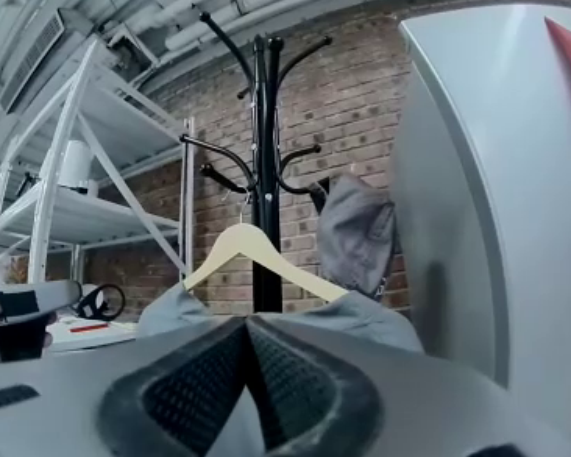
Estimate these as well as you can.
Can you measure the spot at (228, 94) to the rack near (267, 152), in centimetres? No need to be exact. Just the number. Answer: 97
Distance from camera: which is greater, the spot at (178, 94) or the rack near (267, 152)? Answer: spot at (178, 94)
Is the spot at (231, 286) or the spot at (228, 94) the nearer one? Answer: spot at (231, 286)
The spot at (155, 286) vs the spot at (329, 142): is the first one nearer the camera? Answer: No.
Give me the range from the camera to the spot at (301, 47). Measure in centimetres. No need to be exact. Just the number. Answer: 103
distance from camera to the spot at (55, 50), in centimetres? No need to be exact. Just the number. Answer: 81
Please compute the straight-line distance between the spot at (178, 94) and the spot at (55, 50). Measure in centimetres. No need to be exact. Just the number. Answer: 93
